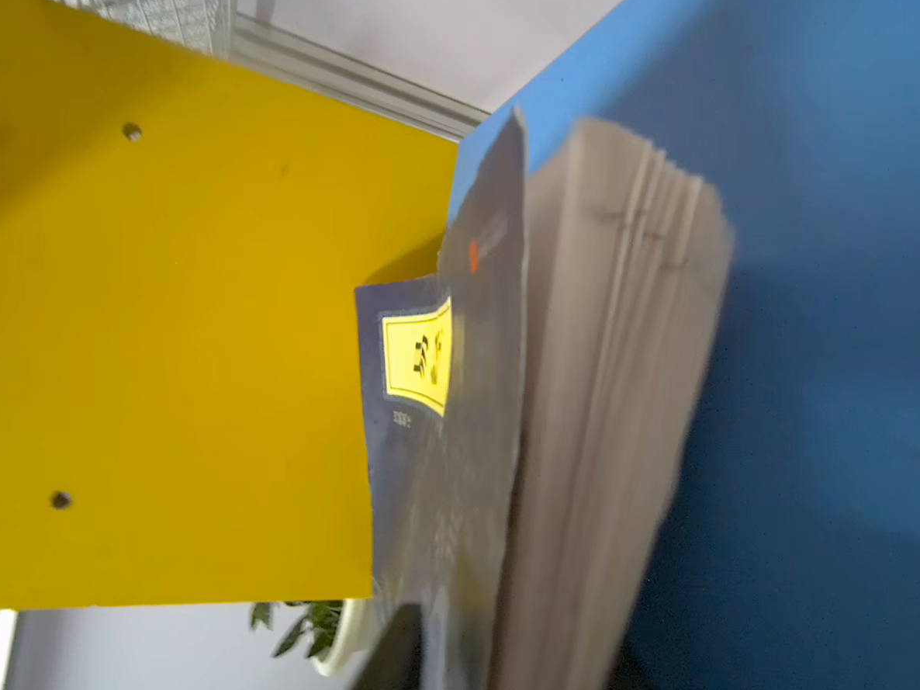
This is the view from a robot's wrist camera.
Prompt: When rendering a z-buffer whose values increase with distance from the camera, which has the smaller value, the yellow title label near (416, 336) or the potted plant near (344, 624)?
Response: the yellow title label

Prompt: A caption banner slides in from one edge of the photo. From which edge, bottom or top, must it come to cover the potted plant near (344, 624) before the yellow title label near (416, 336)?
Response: bottom

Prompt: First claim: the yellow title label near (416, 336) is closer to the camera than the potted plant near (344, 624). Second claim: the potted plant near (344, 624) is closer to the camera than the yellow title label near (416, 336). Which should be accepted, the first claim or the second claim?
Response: the first claim

